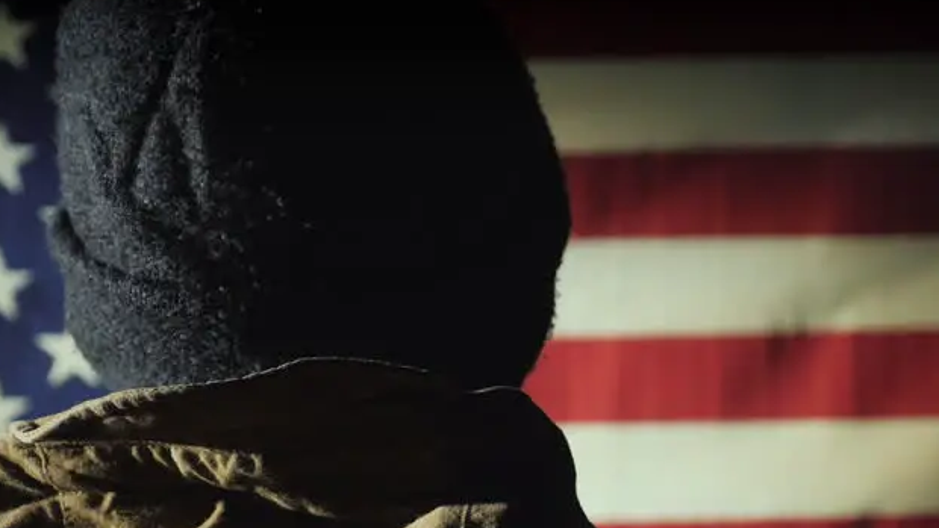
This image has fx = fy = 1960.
Can you tell how far the man seen at column 291, row 515 is from the camera? No need to be exact. Tell me briefly.
811 mm or so.

Distance, the man seen at column 291, row 515 to the gray knit hat seen at column 300, row 155? No need to be exact. Tell me briefly.
Roughly 159 mm.

